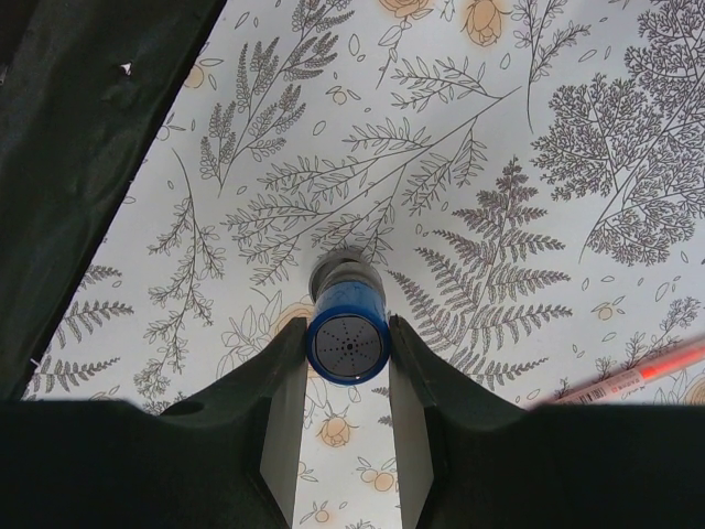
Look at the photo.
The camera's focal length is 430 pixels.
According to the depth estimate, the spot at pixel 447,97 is 20 cm from the camera.
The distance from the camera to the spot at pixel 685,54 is 20 cm.
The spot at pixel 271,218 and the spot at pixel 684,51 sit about 21 cm from each other.
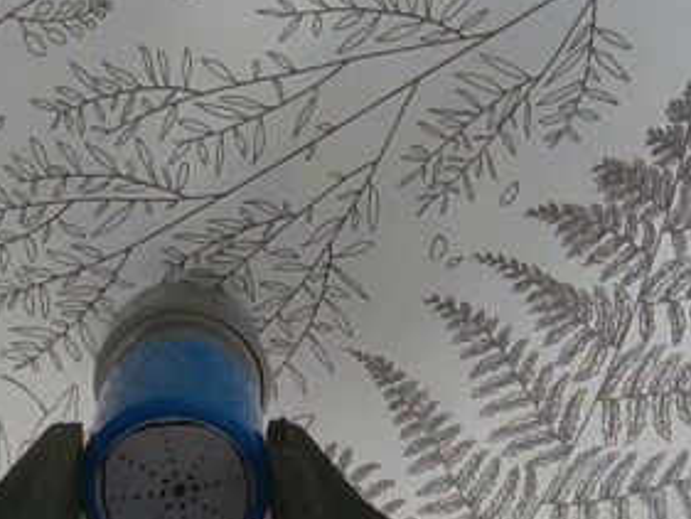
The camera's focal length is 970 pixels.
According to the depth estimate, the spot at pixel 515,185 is 19 cm from the camera.
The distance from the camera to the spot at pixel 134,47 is 18 cm.
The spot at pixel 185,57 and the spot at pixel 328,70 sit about 3 cm from each other.
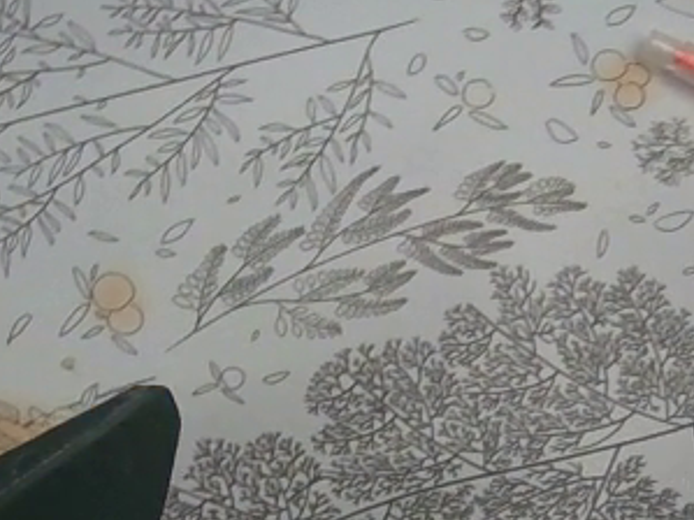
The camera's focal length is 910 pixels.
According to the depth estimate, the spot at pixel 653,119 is 24 cm from the camera.
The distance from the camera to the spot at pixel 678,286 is 24 cm.
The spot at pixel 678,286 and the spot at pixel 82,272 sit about 16 cm from each other.
